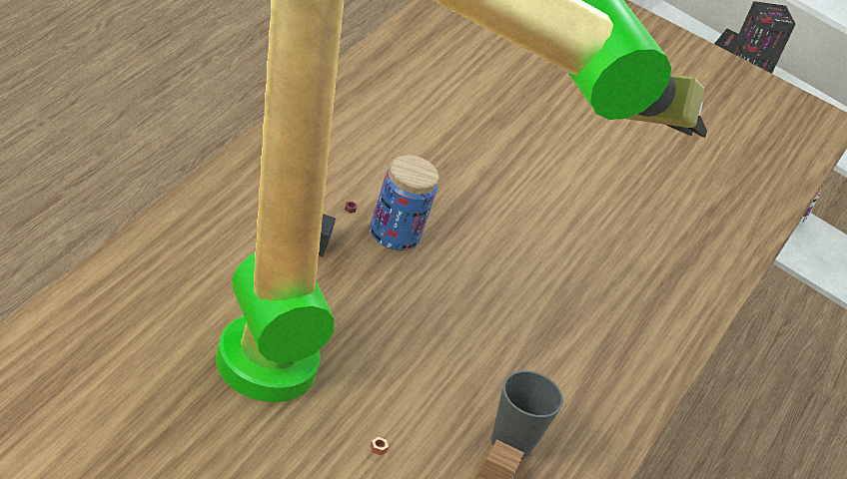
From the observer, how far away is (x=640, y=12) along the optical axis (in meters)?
3.066

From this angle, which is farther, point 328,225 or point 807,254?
point 807,254

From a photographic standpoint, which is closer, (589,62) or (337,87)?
(589,62)

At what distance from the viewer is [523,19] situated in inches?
70.17

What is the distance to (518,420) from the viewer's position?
2.086m

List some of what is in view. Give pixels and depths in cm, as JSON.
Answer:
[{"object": "cube", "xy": [501, 462], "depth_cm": 208.0}, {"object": "jar", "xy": [405, 203], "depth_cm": 232.7}]

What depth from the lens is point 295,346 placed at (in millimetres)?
2063

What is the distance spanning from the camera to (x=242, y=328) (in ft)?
7.036

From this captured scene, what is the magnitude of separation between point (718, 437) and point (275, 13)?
191.1 centimetres

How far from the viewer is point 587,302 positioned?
241.2cm

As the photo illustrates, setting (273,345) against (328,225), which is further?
(328,225)

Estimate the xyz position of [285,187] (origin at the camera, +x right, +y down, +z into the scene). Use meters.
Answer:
(-0.157, -0.060, 1.896)

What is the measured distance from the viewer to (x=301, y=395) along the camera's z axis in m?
2.132

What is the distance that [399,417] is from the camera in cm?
214.6

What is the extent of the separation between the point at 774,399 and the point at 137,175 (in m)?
1.427

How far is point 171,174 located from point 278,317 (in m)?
1.613

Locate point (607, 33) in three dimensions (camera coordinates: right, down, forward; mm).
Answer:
(203, -227, 1838)

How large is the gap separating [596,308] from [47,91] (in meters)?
1.713
